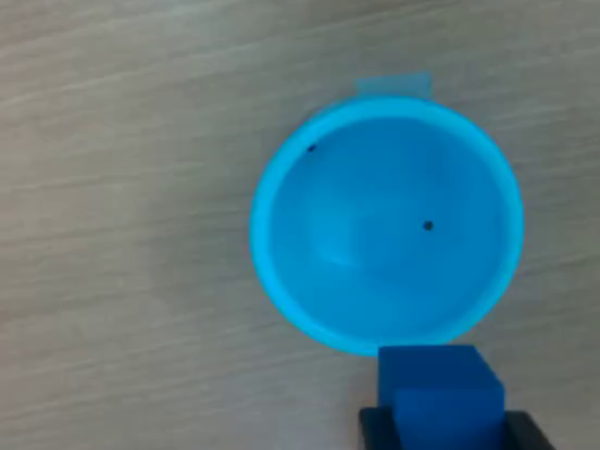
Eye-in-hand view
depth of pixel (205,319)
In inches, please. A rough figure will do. 13
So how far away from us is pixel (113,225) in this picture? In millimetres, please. 320
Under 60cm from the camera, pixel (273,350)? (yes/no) Yes
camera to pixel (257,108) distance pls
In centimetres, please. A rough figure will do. 30
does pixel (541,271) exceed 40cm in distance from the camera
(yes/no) No
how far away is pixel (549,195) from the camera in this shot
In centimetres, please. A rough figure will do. 31
